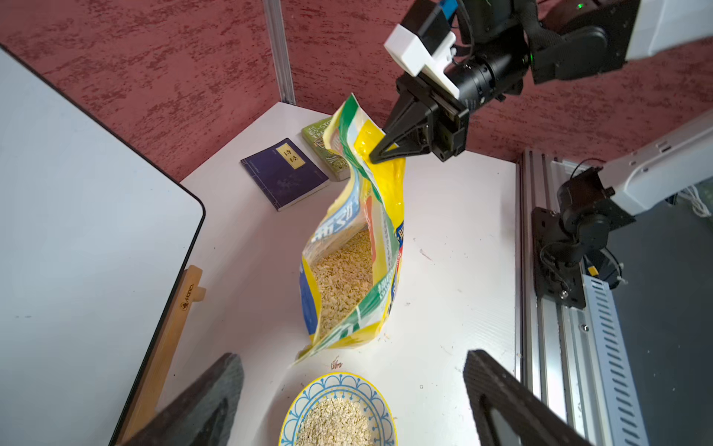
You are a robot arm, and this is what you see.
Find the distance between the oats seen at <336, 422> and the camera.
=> 282 mm.
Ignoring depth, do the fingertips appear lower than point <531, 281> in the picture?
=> Yes.
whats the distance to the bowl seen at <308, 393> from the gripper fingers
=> 239 mm.
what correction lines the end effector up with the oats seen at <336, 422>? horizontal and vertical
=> Left 19 mm, down 229 mm.
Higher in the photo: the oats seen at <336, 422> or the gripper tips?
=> The gripper tips.
